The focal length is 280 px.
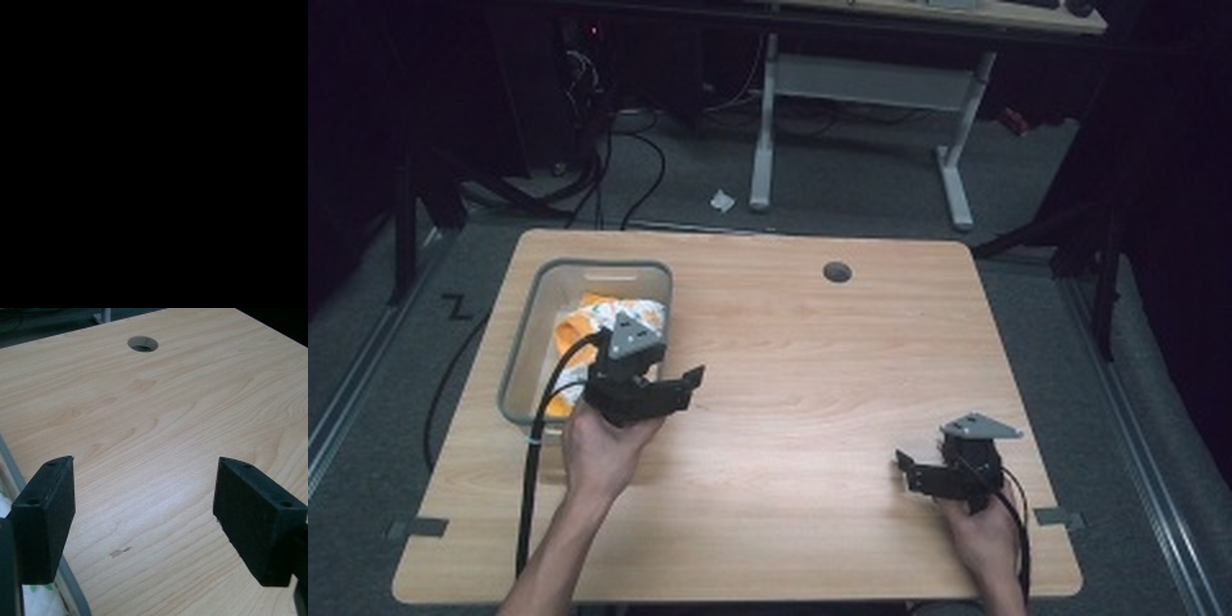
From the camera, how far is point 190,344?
46.6 centimetres

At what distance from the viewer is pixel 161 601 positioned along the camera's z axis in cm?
21.7

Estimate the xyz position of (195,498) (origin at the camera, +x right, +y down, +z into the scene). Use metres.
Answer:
(0.040, 0.036, 0.280)

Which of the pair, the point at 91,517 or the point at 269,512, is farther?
the point at 91,517

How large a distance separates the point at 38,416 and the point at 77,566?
18.4 centimetres

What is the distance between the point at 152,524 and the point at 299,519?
0.190 m

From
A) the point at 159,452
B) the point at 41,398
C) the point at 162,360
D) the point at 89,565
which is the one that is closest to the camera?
the point at 89,565

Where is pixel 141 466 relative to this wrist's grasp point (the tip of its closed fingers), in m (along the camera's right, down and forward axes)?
(-0.008, -0.003, 0.180)

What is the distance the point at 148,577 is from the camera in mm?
225

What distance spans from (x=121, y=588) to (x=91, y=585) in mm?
23

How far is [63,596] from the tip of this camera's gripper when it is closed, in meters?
0.099

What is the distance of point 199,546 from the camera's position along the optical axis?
9.88 inches

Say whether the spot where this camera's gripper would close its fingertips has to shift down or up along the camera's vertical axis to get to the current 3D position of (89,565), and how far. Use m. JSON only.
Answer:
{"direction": "down", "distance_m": 0.077}

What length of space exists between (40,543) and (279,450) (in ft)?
1.060

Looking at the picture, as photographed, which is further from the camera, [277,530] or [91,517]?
[91,517]

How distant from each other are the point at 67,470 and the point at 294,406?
38.6 cm

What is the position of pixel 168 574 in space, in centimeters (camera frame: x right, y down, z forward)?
(1.1, 9.2, 23.1)

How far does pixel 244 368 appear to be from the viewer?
1.451 feet

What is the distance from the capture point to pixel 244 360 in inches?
18.04

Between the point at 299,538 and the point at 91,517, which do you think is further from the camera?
the point at 91,517

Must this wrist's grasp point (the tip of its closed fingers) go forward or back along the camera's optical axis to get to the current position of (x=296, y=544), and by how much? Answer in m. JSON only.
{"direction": "back", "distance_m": 0.040}

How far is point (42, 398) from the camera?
33.5cm

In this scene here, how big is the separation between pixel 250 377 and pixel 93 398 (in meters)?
0.236

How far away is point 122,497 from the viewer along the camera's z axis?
267 millimetres

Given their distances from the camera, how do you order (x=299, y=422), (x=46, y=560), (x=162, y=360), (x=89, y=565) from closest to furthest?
(x=46, y=560) → (x=89, y=565) → (x=299, y=422) → (x=162, y=360)

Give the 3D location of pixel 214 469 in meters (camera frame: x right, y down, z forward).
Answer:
(0.064, 0.008, 0.308)

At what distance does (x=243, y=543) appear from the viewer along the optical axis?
8.8 centimetres
